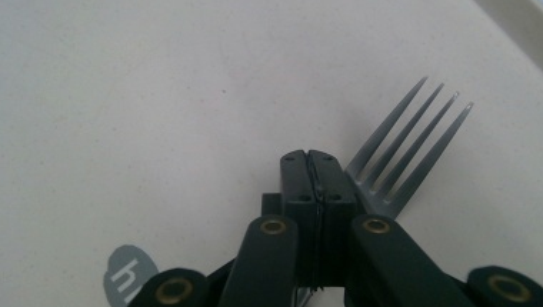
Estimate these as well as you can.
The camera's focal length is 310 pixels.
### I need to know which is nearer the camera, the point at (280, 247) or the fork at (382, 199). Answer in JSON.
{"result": "point at (280, 247)"}

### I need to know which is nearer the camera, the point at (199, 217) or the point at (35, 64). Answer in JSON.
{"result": "point at (199, 217)"}

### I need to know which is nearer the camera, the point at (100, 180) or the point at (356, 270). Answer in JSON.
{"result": "point at (356, 270)"}

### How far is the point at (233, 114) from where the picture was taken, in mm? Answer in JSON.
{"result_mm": 125}

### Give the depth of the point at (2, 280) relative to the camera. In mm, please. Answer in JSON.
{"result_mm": 110}

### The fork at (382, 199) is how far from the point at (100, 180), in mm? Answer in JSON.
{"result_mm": 102}

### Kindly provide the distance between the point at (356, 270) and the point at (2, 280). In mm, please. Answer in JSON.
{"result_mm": 121}

